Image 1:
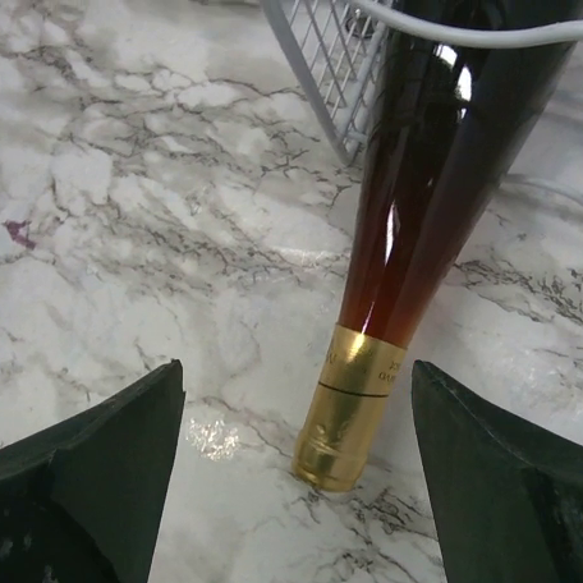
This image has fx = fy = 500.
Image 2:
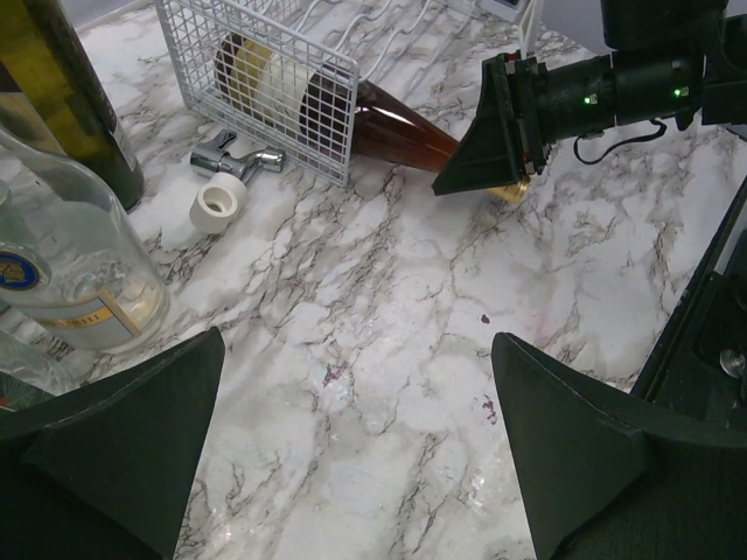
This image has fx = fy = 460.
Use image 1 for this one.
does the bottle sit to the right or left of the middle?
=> right
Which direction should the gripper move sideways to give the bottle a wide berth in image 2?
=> right
